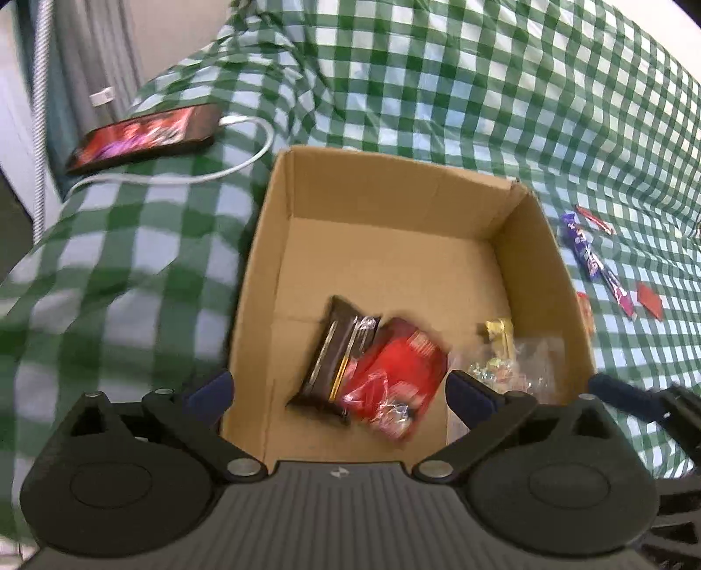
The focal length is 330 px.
Tell me how far into the scene pixel <278, 312> sits, measured from the camera. A rough figure will do. Reply in plain English.
Answer:
It's about 31 cm away.
distance the red pouch located at <394, 373> and the cardboard box located at <394, 184>
A rough figure will do. Reply in plain English.
Answer:
Roughly 19 cm.
Work out whether the red pouch located at <394, 373> or the cardboard box located at <394, 184> is the more distant one. Reply in plain English.
Answer:
The cardboard box lies farther out.
Camera distance of pixel <188, 333>? A rough figure will do. Reply in plain English.
Answer:
The camera is 19 cm from pixel <188, 333>.
Let me know the depth of pixel <90, 113>. A rough figure will do. Reply in plain English.
Answer:
43 cm or so.
Check: pixel <472, 219> nearer than 20 cm to camera? Reply YES or NO.
Answer:
NO
Depth order question: does pixel <587, 197> come after pixel <185, 154> going away from the camera? Reply YES or NO.
Answer:
YES
What's the spatial distance between pixel <90, 113> and pixel <185, 154>? A rough figure will do. Reply in plain English.
Answer:
They're about 48 cm apart.
